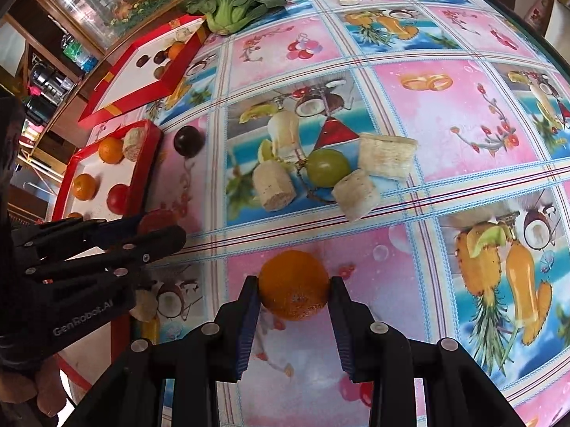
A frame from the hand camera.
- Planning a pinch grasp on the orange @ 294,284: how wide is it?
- 0.034m
